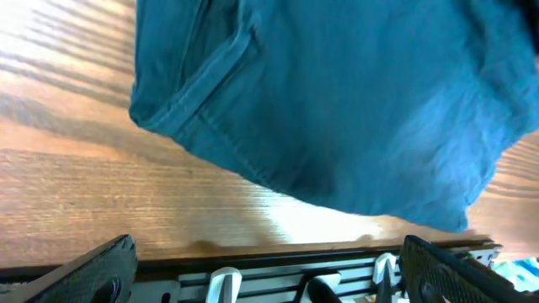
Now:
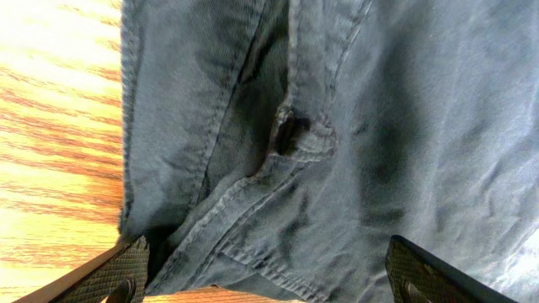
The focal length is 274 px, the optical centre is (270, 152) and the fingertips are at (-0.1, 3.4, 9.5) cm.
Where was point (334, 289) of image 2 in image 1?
[274, 172]
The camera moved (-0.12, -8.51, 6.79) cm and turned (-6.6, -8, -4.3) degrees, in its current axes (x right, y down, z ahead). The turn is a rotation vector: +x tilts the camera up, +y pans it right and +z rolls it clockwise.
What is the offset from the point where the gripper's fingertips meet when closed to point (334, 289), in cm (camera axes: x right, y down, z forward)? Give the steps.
Same point in image 1: (274, 172)
Lens distortion: small
Corrected for the turn = (274, 172) rotated by (6.6, 8, 4.3) degrees = (312, 142)
Disparity in y = 142 - 289 = -147 px
Pixels from centre = 142 - 152 = -10 px
Depth = (focal length * move down - pixels from centre * move ahead) / disparity = (274 * (-8.51) - (-10) * 6.79) / (-147) = (-2331.74 - (-67.9)) / (-147) = -2263.84 / (-147) = 15.4 cm
Right of the camera = (x - centre x) * depth / focal length = (334 - 270) * 15.4 / 274 = 3.6 cm
Down from the camera = (y - centre y) * depth / focal length = (289 - 152) * 15.4 / 274 = 7.7 cm
Offset = (right, down, depth) - fingertips = (3.6, 7.7, 15.4) - (-0.1, 3.4, 9.5) = (3.7, 4.3, 5.9) cm
Between the fingers? no
